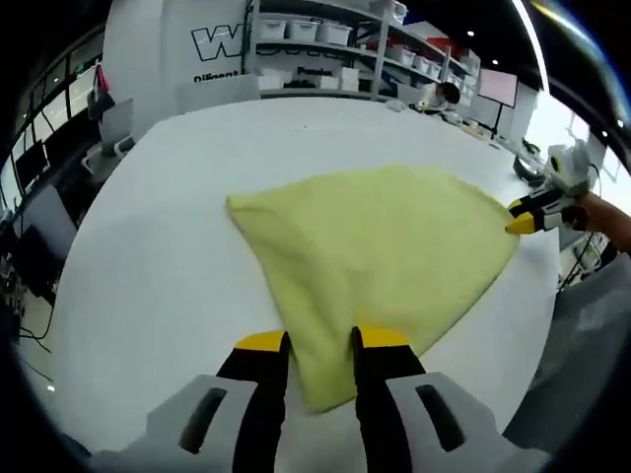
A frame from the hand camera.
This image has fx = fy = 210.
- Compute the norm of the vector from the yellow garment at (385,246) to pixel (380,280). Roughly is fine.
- roughly 0.04 meters
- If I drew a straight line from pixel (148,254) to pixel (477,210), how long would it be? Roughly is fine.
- roughly 0.43 meters
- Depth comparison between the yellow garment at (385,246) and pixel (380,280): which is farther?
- the yellow garment at (385,246)
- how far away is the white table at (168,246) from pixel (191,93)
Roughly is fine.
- roughly 0.98 meters
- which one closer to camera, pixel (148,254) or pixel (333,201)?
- pixel (148,254)
